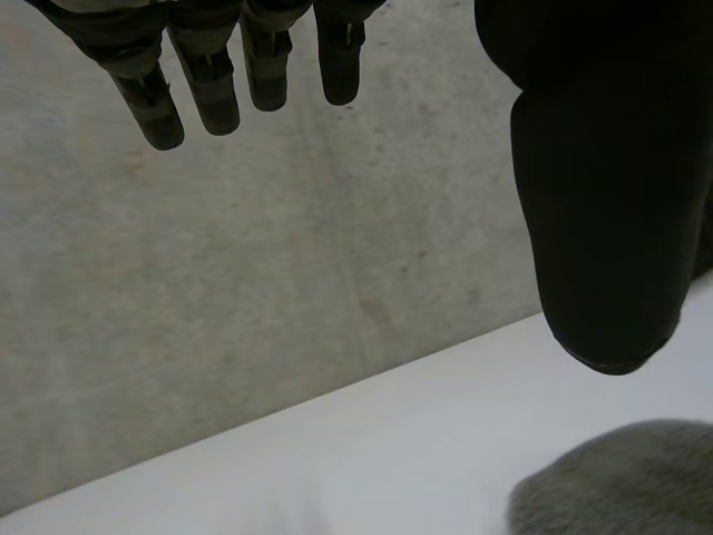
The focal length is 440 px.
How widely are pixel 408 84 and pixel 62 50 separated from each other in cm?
49.9

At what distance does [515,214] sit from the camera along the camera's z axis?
0.790m

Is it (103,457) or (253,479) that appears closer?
(253,479)

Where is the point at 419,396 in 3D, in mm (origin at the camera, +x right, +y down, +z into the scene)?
(84, 169, 591)

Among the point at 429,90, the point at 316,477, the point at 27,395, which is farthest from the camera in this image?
the point at 429,90

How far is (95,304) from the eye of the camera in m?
0.597

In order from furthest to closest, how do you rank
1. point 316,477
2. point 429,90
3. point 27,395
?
point 429,90 → point 27,395 → point 316,477

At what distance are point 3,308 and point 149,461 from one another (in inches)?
11.10

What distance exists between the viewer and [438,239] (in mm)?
746

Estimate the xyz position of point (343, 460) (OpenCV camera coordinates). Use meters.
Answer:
(-0.015, 0.209, 0.481)

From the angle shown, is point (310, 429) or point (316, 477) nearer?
point (316, 477)

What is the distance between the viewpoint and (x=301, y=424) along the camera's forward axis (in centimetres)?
60.2

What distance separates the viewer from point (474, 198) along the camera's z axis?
76.4 cm

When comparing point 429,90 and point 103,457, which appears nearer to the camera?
point 103,457

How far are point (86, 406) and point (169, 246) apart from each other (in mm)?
246

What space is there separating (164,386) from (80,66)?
1.489ft

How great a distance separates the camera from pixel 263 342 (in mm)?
664

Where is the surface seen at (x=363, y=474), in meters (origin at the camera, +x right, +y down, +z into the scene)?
(0.006, 0.207, 0.444)

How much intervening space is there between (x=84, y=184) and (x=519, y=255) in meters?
0.704

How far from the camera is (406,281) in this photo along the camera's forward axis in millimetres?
731

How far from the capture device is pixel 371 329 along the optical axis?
2.345 ft

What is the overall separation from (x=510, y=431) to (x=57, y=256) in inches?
23.87

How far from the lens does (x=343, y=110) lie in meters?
0.693
